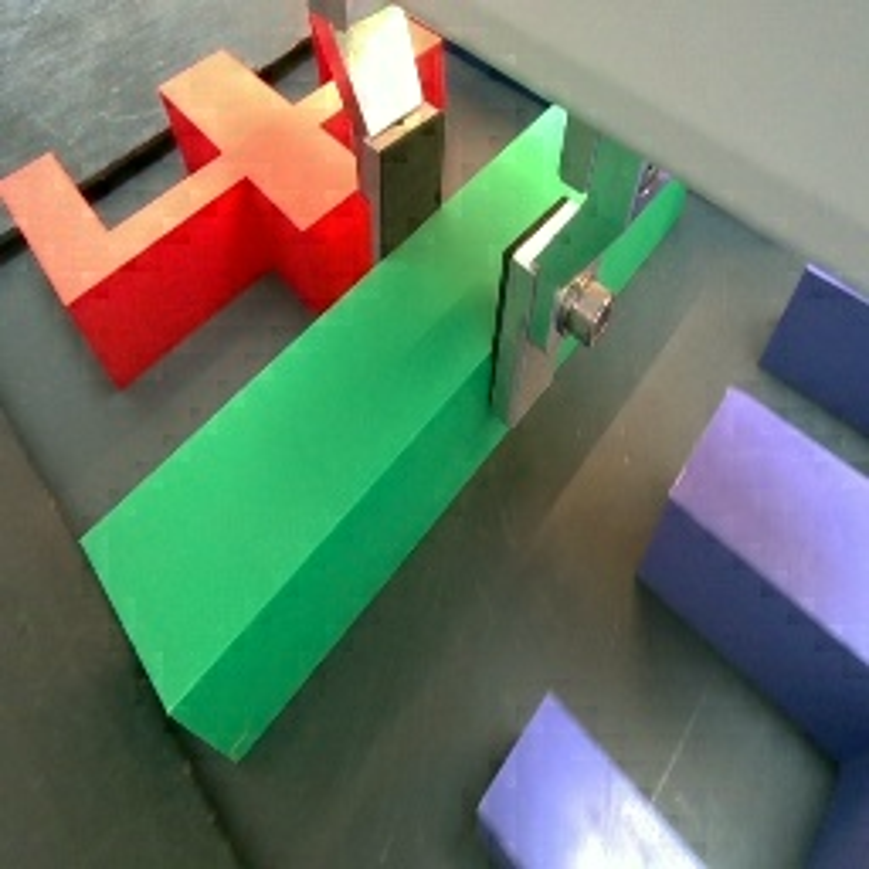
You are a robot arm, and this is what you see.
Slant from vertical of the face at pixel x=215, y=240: 0°
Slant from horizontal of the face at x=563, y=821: 1°
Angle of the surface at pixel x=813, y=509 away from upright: 89°
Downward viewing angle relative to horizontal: 54°
